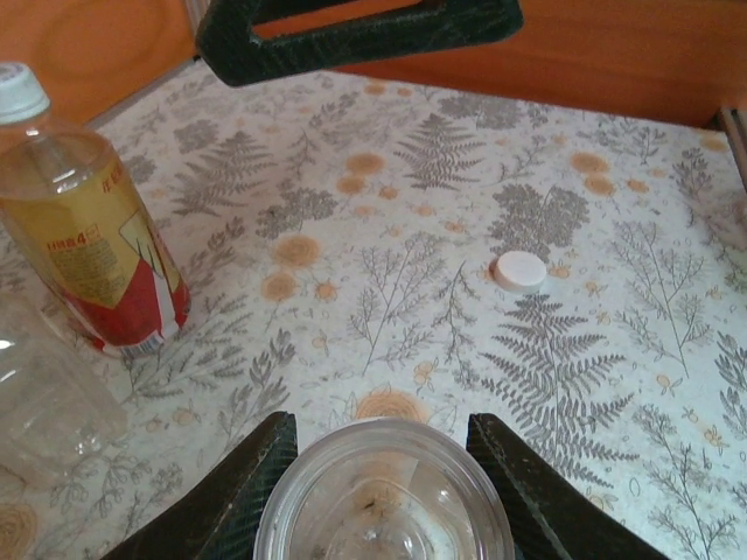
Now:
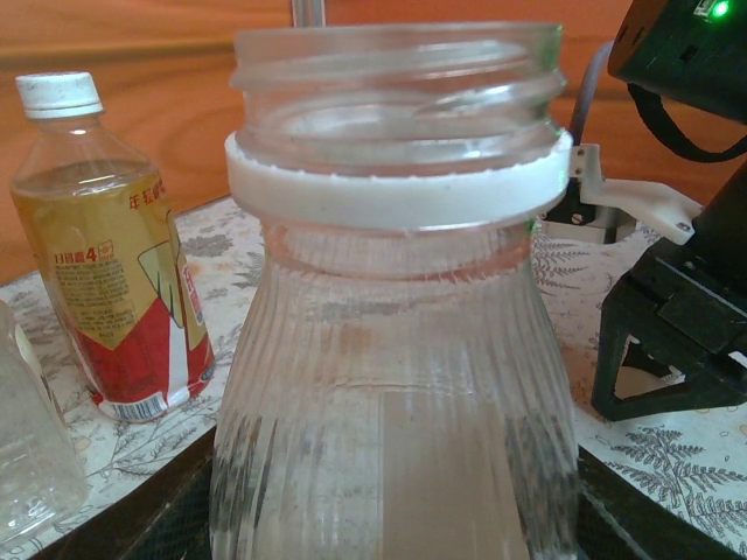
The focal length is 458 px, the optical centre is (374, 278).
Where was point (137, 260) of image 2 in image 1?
[118, 233]
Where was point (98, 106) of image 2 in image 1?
[46, 100]
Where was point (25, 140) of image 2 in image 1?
out of view
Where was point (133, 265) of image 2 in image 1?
[116, 238]
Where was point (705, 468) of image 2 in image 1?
[562, 317]
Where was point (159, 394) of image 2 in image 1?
[155, 332]
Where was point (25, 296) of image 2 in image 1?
out of view
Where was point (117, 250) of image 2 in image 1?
[101, 230]
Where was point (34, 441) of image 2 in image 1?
[86, 393]
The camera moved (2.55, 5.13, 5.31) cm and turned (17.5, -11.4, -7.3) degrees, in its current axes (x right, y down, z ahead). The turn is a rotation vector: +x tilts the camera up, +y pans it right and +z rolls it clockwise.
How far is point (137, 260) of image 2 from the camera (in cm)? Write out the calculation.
In image 1: (118, 233)
Lens distortion: small
With the camera's turn undone = (118, 233) rotated by (-17.5, 11.4, 7.3) degrees = (224, 348)
Parallax in y = 348 - 260 = 88 px
Pixels from centre = 348 - 278 = 70 px
Depth = (focal length × move down - pixels from centre × move ahead) / parallax = (458 × 5.13 - 70 × 5.31) / 88 = (2349.54 - 371.7) / 88 = 1977.84 / 88 = 22.5 cm
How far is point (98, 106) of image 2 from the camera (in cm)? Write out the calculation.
In image 1: (46, 100)
Lens distortion: small
With the camera's turn undone = (46, 100) rotated by (-17.5, 11.4, 7.3) degrees = (198, 230)
Parallax in y = 230 - 106 = 124 px
Pixels from centre = 230 - 278 = -48 px
Depth = (focal length × move down - pixels from centre × move ahead) / parallax = (458 × 5.13 - (-48) × 5.31) / 124 = (2349.54 - (-254.88)) / 124 = 2604.42 / 124 = 21.0 cm
